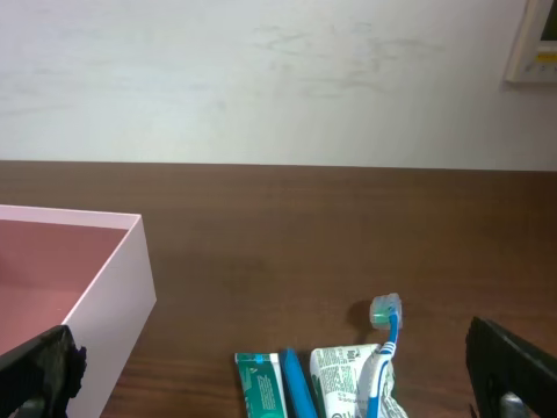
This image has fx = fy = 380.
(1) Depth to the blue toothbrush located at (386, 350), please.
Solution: 261mm.
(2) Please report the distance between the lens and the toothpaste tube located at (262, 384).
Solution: 259mm.
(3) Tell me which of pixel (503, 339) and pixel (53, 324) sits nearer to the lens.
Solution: Pixel (503, 339).
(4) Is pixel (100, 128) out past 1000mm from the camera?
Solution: No.
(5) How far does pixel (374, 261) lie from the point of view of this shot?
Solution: 408mm.
